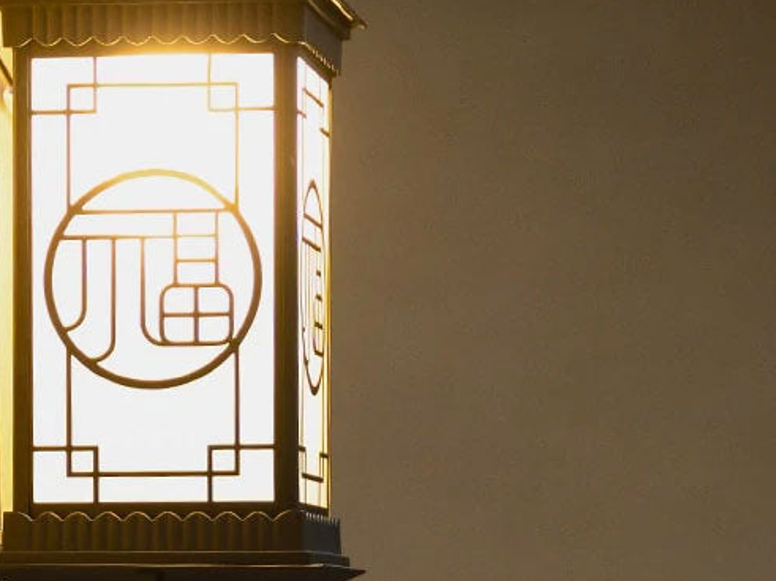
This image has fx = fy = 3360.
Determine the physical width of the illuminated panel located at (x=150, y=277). 0.12m
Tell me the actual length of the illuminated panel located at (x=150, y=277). 0.22m
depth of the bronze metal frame 1.66m
